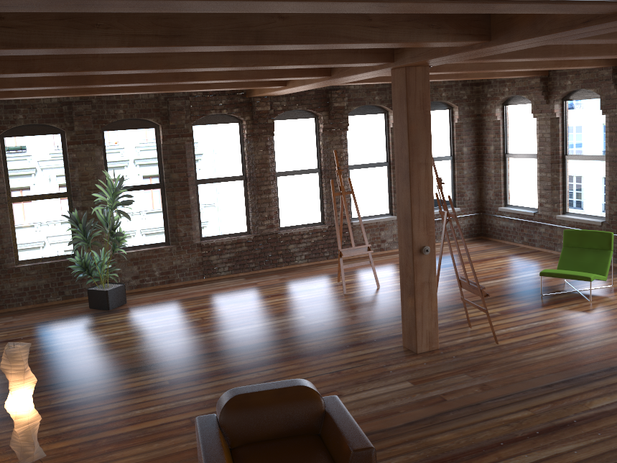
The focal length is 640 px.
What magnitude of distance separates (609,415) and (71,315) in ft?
23.5

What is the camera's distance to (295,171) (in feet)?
38.0

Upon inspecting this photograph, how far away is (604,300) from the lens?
28.2 ft

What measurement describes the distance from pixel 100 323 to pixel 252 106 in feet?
14.5

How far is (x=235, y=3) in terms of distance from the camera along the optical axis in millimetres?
2861

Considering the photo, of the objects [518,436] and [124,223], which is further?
[124,223]

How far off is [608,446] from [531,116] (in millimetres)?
8058

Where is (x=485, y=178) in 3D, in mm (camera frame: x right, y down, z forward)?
(3567, -1072, 12976)

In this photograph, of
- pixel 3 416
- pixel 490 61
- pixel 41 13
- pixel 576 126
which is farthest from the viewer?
pixel 576 126

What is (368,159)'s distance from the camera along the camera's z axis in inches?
480

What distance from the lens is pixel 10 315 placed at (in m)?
9.52

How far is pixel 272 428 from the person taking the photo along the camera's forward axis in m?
4.42

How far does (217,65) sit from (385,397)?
3434mm

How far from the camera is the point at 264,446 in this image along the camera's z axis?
437 centimetres

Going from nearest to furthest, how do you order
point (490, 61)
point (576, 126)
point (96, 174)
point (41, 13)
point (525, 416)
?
point (41, 13)
point (525, 416)
point (490, 61)
point (96, 174)
point (576, 126)

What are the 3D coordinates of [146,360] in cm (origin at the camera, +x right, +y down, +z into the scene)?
(-186, 148, 730)

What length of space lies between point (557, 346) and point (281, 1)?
5537mm

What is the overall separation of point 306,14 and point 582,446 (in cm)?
383

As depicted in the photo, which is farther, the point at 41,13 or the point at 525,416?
the point at 525,416

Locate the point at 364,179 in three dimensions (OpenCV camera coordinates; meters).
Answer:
(1.07, -1.00, 12.19)

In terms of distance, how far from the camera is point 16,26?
147 inches

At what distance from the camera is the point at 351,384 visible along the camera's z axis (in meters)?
6.34

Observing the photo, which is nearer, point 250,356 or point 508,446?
point 508,446
